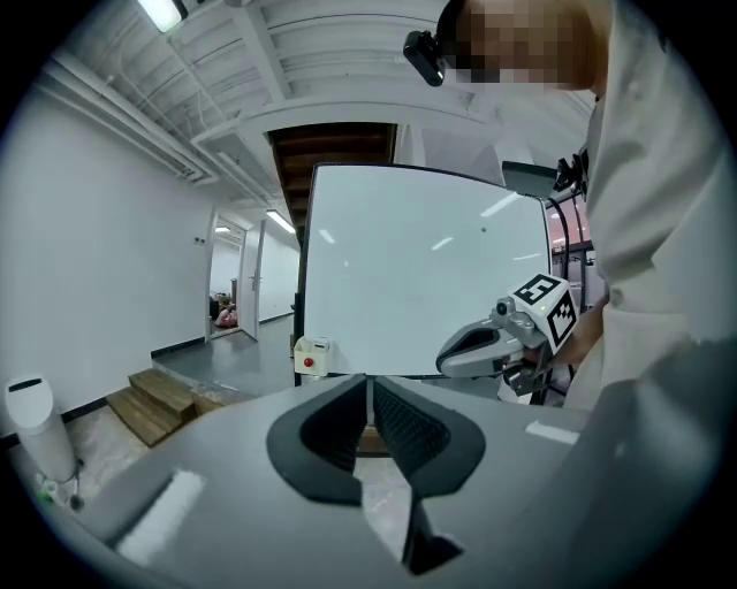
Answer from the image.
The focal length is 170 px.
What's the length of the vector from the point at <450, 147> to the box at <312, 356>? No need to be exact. about 213 centimeters
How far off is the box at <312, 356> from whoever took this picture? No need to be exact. about 55 centimeters
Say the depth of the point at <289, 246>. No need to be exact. about 414 centimeters
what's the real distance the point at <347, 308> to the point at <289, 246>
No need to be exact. about 417 centimeters
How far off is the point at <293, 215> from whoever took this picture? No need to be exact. about 219 centimeters
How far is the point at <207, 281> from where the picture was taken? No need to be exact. about 211 centimeters
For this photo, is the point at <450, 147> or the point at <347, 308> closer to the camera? the point at <347, 308>
